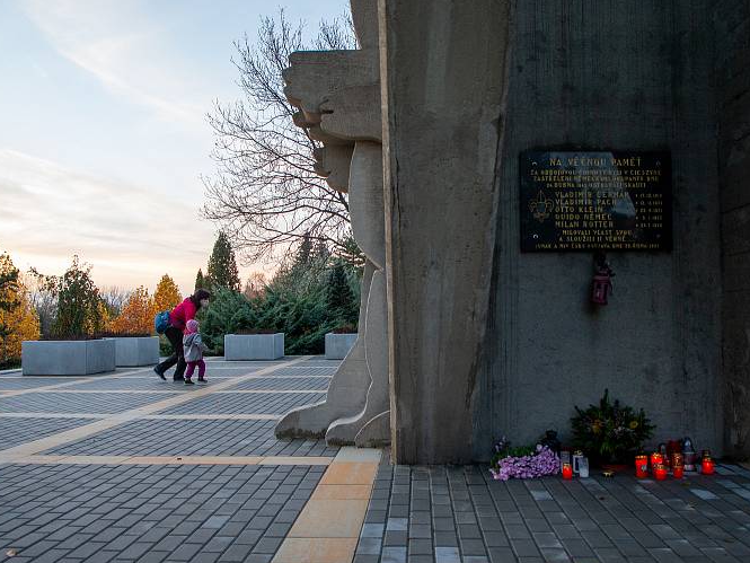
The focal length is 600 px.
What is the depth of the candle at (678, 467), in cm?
484.8
